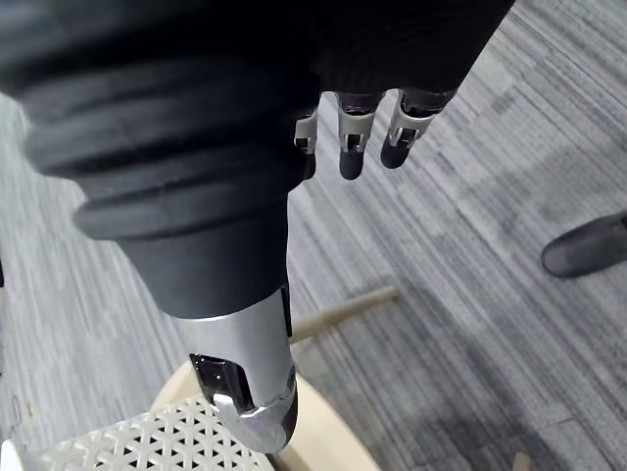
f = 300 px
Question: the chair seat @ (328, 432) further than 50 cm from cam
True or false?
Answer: False.

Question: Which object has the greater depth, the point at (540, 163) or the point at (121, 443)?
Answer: point at (540, 163)

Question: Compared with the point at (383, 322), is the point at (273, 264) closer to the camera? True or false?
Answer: True.

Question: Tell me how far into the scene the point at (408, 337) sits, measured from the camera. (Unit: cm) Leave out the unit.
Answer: 60.1

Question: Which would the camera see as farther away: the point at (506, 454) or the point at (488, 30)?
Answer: point at (506, 454)

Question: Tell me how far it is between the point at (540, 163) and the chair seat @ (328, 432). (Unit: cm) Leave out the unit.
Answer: 51.9

